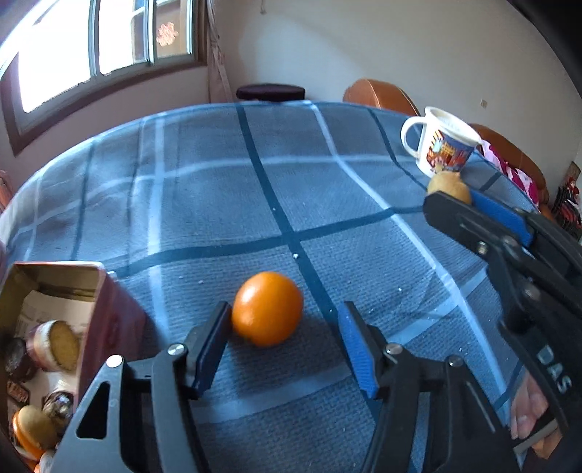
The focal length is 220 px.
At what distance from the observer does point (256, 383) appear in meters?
0.100

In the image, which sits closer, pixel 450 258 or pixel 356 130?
pixel 450 258

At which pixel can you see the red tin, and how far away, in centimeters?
(106,320), 7.8 centimeters

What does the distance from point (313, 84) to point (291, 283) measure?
92.23 inches

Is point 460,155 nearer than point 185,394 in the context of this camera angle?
No

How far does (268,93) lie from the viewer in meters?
1.473

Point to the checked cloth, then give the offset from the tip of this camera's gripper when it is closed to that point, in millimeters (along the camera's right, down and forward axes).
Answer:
(225, 203), offset (-51, -74, 56)

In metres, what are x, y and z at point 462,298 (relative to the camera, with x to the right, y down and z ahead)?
(0.140, 0.039, 0.131)

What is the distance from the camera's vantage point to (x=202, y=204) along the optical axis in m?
0.181

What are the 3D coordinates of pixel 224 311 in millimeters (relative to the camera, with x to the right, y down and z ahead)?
(-30, 31, 105)

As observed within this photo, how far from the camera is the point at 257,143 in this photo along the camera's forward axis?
0.234 meters

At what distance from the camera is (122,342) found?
0.286 ft

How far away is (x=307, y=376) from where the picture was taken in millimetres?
104

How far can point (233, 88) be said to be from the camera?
1856mm

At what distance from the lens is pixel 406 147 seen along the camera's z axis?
277mm

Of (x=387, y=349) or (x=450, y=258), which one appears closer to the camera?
(x=387, y=349)

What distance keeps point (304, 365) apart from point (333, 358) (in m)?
0.017

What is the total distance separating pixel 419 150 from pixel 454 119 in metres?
0.093

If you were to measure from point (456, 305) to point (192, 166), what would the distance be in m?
0.272
